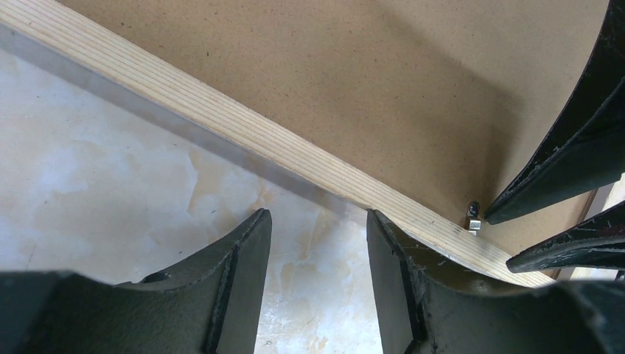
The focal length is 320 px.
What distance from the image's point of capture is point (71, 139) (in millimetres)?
126

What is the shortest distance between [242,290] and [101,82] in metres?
0.102

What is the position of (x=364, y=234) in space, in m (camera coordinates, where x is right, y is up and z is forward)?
(0.025, -0.031, 0.171)

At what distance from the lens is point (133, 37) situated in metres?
0.121

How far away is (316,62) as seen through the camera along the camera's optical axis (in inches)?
5.63

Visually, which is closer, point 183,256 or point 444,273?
point 444,273

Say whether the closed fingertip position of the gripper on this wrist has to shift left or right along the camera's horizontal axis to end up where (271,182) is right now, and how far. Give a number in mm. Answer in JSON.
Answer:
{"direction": "left", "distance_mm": 22}

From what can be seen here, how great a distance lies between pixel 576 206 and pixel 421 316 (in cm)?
20.0

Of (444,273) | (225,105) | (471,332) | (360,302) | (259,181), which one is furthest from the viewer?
(360,302)

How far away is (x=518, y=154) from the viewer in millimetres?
185

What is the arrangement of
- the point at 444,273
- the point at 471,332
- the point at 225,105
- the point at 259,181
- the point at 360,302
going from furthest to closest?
1. the point at 360,302
2. the point at 259,181
3. the point at 225,105
4. the point at 444,273
5. the point at 471,332

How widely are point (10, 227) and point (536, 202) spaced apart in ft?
0.774

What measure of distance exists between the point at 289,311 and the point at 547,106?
19.0 cm

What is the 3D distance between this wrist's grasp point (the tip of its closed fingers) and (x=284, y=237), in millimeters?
22

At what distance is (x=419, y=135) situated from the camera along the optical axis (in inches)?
6.43

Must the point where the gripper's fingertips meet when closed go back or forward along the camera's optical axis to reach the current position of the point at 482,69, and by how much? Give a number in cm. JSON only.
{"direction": "forward", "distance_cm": 2.1}

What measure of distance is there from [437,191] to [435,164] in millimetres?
15

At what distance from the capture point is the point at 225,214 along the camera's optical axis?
148mm

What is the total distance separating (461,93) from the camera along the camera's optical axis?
0.168 metres

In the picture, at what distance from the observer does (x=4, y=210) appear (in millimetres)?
122

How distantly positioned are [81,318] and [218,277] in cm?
4.1

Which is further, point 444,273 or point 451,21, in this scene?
point 451,21

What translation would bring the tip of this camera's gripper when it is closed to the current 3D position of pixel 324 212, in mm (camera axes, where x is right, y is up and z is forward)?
(3, 2, 14)

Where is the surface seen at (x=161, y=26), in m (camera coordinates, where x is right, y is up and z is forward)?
(-0.061, 0.059, 0.123)

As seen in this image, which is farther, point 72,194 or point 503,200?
point 503,200

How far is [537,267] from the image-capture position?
0.494 ft

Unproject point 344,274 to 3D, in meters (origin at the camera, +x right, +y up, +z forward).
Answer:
(0.014, -0.052, 0.170)
